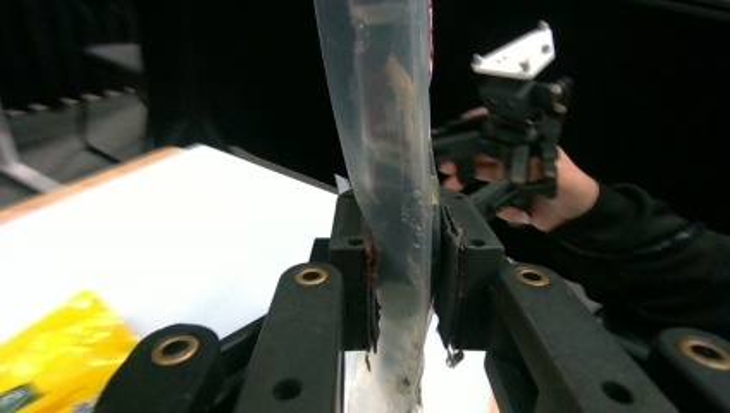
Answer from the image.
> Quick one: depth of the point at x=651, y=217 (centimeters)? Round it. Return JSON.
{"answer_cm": 36}
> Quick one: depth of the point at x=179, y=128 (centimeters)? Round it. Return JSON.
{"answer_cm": 139}
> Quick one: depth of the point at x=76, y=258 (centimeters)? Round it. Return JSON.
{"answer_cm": 35}
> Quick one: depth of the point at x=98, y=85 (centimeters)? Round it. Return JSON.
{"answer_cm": 201}
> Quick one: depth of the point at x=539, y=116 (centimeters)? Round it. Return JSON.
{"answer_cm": 29}
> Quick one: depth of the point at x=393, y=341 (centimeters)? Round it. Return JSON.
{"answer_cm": 9}
